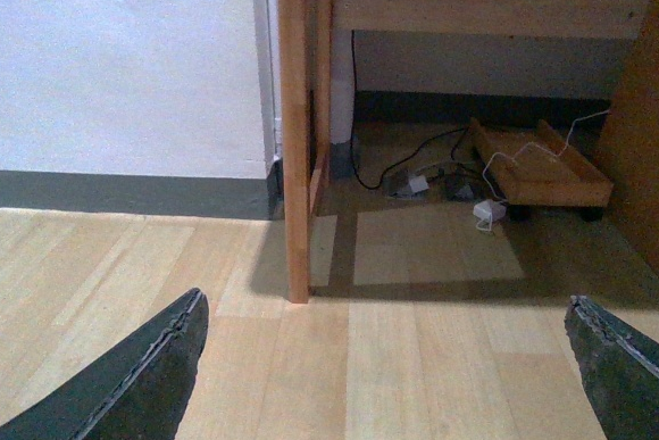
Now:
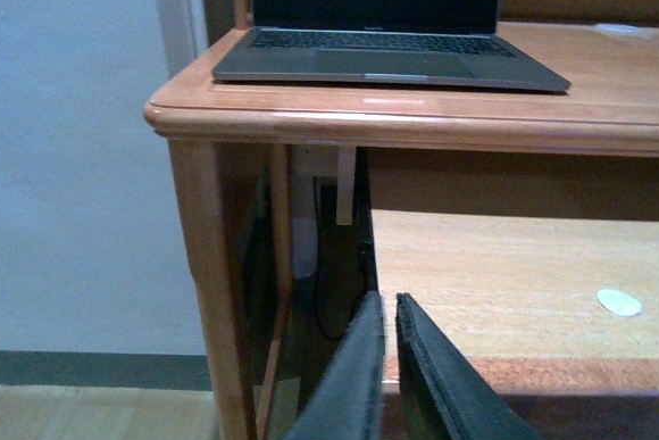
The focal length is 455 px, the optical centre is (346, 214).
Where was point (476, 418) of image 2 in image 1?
on the gripper
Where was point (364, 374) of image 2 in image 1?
on the gripper
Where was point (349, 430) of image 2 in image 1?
on the gripper
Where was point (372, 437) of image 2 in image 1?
on the gripper
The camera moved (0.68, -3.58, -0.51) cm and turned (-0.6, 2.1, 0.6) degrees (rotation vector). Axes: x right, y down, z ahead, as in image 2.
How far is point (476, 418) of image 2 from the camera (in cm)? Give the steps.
Same point in image 1: it moves with the camera, so can't triangulate
Estimated depth ≈ 6.5 cm
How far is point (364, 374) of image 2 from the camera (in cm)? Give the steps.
Same point in image 1: it moves with the camera, so can't triangulate
Estimated depth ≈ 7.3 cm
